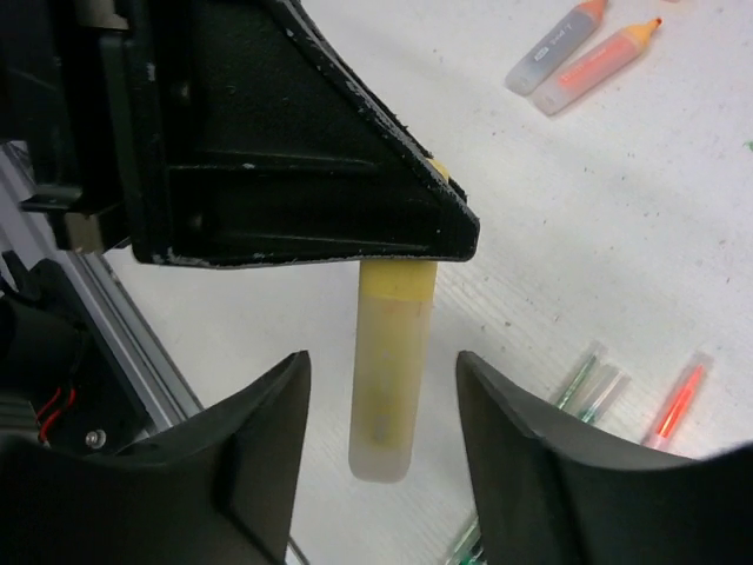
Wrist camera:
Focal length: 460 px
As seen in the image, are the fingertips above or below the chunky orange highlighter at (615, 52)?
below
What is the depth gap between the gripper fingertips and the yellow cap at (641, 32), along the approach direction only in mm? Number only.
264
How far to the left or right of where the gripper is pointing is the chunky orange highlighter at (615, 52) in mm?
right 163
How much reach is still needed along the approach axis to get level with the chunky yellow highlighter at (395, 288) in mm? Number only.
8
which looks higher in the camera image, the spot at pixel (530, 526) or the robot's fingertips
the robot's fingertips
